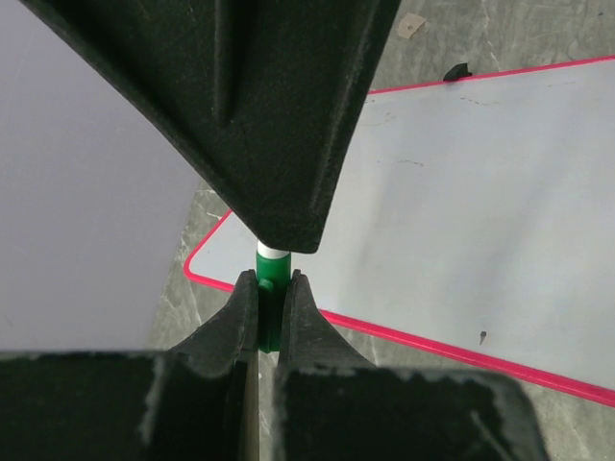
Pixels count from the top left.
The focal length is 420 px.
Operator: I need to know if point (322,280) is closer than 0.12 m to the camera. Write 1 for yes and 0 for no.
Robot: 0
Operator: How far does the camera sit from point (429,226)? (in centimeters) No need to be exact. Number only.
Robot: 29
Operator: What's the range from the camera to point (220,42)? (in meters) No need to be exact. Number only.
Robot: 0.07
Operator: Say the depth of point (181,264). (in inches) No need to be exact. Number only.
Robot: 28
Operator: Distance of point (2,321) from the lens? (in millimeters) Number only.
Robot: 551
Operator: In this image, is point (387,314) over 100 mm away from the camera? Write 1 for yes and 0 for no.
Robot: 1
